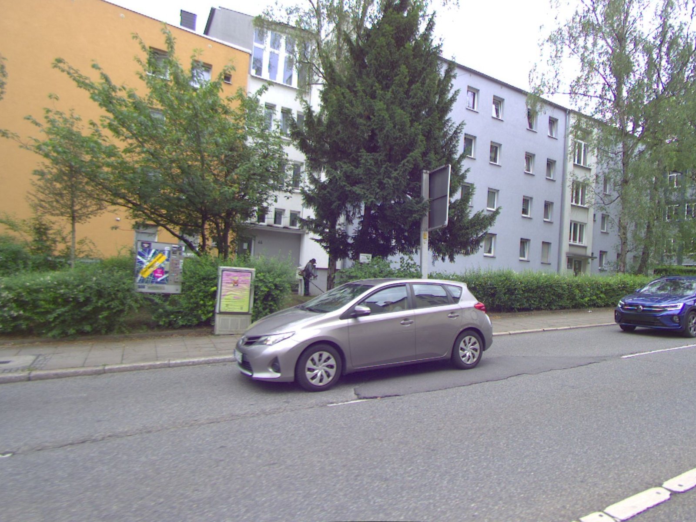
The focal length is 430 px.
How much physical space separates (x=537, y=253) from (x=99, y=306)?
85.2ft

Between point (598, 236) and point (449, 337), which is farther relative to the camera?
point (598, 236)

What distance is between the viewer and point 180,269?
970 centimetres

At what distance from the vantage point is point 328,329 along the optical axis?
5820mm

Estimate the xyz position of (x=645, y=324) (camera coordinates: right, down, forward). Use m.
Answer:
(8.62, 1.76, 11.81)

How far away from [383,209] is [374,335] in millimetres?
6247

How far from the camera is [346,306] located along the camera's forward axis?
611 centimetres

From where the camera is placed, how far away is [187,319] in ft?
31.3

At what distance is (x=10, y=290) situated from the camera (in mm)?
8023

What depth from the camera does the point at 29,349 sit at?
301 inches

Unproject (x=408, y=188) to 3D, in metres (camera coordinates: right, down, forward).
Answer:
(1.76, -2.01, 12.20)

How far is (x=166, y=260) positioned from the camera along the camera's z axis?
9322mm

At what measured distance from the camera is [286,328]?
5.64 m

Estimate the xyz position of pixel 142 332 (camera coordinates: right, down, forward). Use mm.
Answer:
(-4153, 1399, 9051)

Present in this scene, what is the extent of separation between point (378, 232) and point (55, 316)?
30.5ft

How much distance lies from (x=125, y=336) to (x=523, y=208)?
2548 centimetres

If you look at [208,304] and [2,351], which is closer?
[2,351]

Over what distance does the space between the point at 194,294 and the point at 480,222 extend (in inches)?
365

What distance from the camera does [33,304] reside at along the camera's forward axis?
27.0ft

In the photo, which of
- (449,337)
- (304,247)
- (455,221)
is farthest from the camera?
(304,247)

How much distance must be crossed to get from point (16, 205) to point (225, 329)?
50.4 ft

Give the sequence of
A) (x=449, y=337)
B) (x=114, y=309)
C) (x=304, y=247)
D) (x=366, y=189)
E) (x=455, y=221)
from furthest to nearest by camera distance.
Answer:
(x=304, y=247) > (x=455, y=221) > (x=366, y=189) > (x=114, y=309) > (x=449, y=337)

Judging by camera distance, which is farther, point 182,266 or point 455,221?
point 455,221
